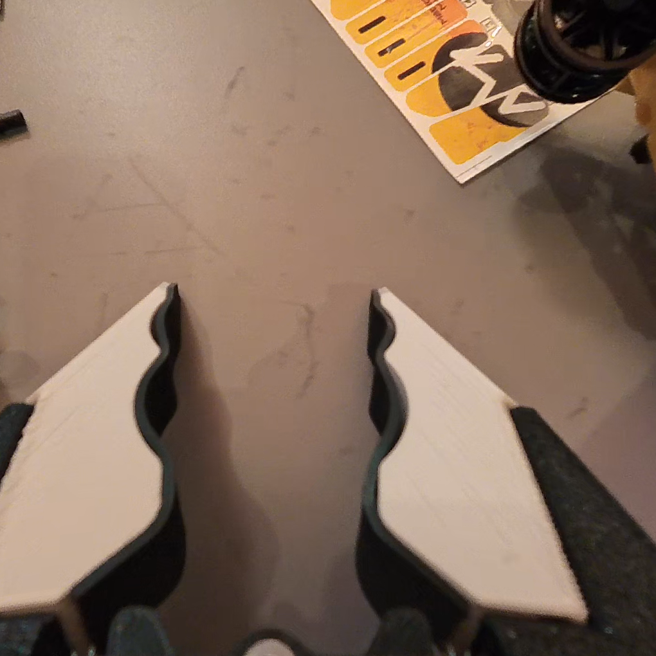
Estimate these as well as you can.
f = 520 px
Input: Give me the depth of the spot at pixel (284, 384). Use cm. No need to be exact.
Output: 15 centimetres.
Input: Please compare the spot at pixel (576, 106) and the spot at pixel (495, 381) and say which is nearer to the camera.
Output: The spot at pixel (495, 381).
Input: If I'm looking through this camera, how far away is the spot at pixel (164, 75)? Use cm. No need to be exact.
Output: 17 centimetres.
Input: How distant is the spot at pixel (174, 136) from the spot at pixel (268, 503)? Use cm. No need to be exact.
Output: 12 centimetres.
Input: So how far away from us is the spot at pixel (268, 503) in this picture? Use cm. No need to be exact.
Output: 14 centimetres.
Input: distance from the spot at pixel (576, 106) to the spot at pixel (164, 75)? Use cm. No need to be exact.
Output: 14 centimetres.
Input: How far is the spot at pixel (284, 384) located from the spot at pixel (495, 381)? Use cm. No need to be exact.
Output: 6 centimetres.
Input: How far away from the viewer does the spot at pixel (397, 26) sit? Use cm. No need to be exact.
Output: 18 centimetres.
